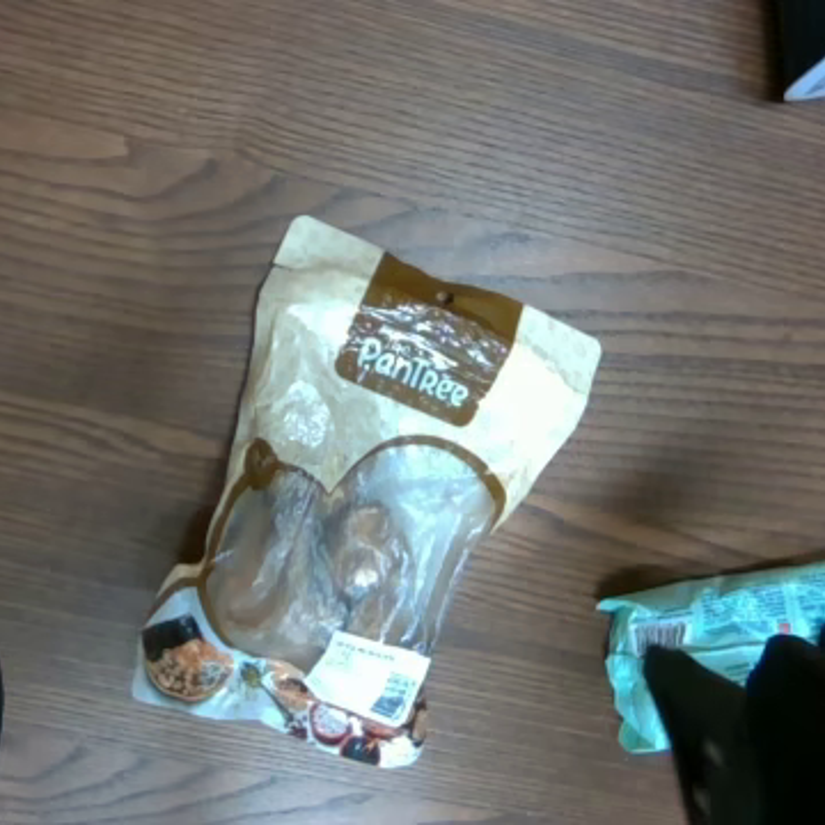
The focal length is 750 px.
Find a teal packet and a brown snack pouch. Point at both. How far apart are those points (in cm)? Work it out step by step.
Teal packet: at (713, 617), depth ~ 35.1 cm
Brown snack pouch: at (418, 379), depth ~ 33.3 cm
Difference in the image plane ~ 18.1 cm
Depth difference = 35.1 - 33.3 = 1.8 cm
Distance = sqrt(difference in the image plane**2 + depth difference**2) = sqrt(18.1**2 + 1.8**2) = 18.2 cm
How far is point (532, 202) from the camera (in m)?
0.348
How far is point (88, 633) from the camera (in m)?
0.353
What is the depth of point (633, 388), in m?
0.361
